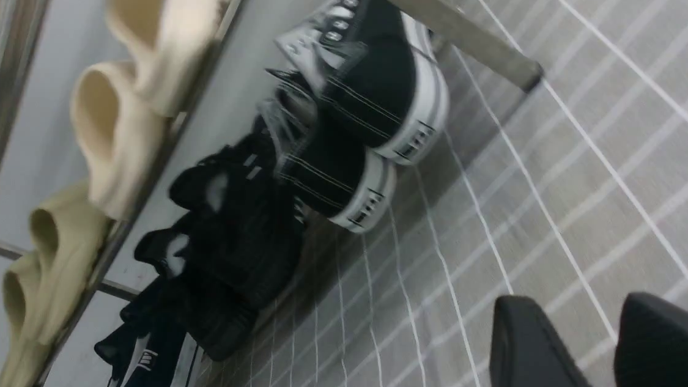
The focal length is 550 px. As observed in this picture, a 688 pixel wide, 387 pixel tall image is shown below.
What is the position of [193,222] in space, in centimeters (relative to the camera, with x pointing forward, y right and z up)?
(53.9, -14.5, -2.8)

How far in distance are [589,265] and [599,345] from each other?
4.8cm

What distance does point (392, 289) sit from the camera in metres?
0.497

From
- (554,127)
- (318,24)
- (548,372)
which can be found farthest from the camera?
(318,24)

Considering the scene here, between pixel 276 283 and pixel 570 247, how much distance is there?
0.897ft

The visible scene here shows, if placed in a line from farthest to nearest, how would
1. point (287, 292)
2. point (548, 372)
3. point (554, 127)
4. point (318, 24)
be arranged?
point (287, 292)
point (318, 24)
point (554, 127)
point (548, 372)

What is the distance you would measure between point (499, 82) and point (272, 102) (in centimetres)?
19.7

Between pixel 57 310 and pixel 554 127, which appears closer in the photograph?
pixel 554 127

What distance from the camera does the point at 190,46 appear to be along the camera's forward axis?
1.377ft

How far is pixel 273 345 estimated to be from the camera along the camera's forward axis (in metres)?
0.690

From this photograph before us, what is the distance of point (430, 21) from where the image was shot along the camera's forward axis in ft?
1.294

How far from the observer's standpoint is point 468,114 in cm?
50.5

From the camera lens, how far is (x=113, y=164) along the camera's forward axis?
460 millimetres

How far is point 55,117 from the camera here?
856mm

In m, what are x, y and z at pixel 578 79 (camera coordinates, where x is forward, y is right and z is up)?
(0.391, 0.165, 0.080)

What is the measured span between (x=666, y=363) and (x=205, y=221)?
1.556 feet

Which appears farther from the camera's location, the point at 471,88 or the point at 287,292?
the point at 287,292

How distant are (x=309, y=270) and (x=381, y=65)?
0.363m

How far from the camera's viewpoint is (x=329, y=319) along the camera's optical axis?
583mm

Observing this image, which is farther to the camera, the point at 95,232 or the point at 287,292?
the point at 287,292

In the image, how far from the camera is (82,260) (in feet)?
1.727

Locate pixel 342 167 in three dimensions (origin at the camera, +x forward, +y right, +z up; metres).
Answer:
(0.402, -0.001, 0.019)

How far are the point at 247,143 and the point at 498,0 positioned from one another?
0.284 m
